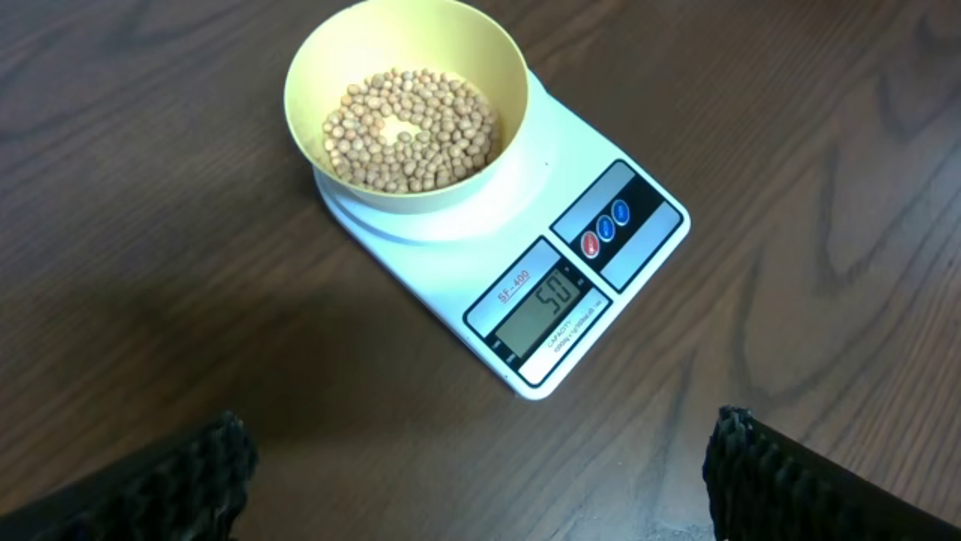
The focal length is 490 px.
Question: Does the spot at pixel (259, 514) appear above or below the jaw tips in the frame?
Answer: In the frame, the spot at pixel (259, 514) is below the jaw tips.

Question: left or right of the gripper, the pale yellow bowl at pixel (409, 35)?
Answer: Easy: left.

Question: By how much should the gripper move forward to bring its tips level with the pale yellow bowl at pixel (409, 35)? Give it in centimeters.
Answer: Close to 23.7 cm.

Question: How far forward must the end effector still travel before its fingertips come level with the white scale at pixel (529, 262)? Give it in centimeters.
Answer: 17.8 cm more.

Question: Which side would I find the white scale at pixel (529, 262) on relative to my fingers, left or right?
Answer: Right, judging by the image.

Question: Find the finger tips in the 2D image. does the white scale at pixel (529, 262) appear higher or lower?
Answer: In the 2D image, the white scale at pixel (529, 262) appears higher than the finger tips.

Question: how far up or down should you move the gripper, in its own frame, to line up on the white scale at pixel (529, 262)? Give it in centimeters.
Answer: Shift 4.4 cm down.

